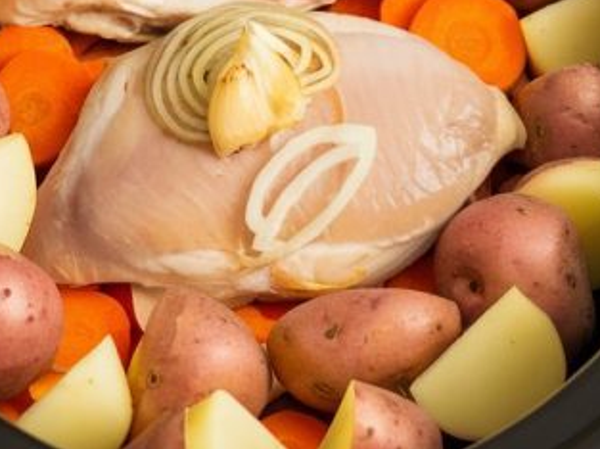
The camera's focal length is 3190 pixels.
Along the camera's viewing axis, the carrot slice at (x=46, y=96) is 105 centimetres out.
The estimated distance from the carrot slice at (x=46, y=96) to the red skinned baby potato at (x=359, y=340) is 15 centimetres.
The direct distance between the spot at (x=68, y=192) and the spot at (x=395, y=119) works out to 11 centimetres.
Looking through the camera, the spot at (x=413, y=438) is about 93 centimetres away.
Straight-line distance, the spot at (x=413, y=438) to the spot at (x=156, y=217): 12 centimetres.
